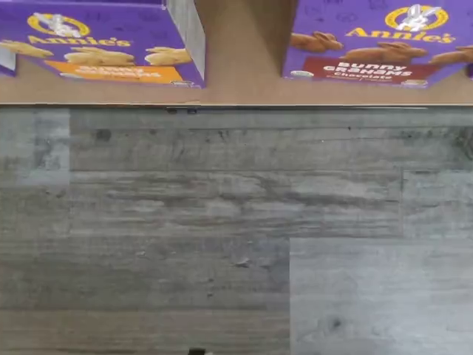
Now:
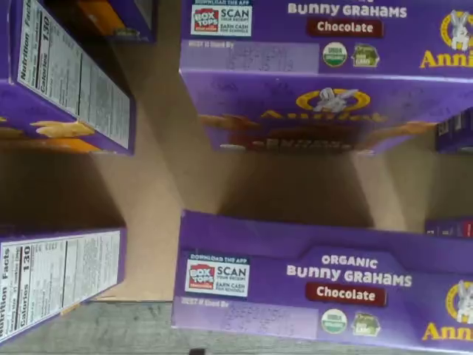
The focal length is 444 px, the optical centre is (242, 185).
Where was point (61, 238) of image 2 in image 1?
out of view
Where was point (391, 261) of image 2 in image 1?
out of view
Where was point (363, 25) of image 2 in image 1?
out of view
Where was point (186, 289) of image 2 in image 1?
out of view
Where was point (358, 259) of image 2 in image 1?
out of view
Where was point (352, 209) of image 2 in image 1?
hidden
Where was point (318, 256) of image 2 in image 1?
out of view
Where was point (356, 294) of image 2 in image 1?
out of view
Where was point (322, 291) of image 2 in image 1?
out of view
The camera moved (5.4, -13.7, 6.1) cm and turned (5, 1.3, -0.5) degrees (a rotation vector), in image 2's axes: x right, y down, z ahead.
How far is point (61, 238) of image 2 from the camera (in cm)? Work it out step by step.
Match in image 1: out of view, so can't triangulate
Depth by eye ≈ 24.3 cm
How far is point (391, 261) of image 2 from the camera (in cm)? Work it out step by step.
Match in image 1: out of view, so can't triangulate
Depth by eye ≈ 17.5 cm
